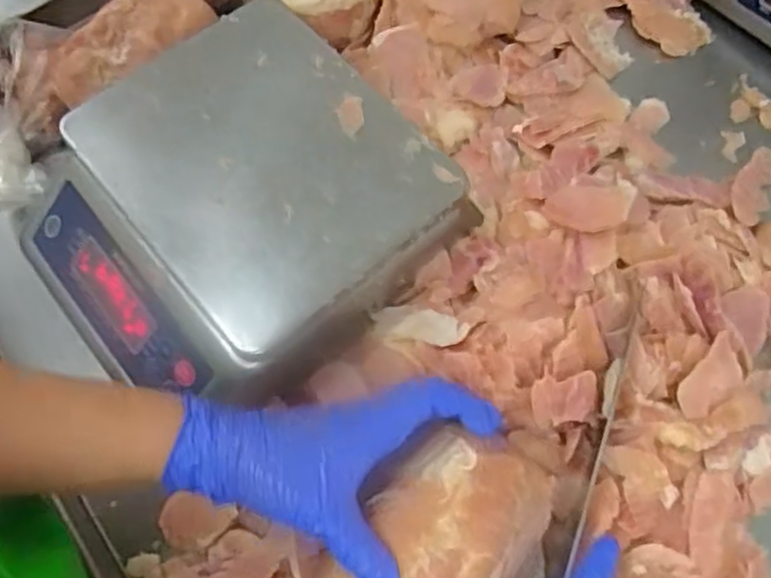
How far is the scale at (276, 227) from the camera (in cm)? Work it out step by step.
Endpoints: (105, 369), (385, 98)
Real span ~ 27.0 cm
Span in the image = sqrt((385 - 105)**2 + (369 - 98)**2) = 390 px
Focal length ~ 760 px
Depth = focal length * real span / span in the image = 760 * 27.0 / 390 = 52.6 cm
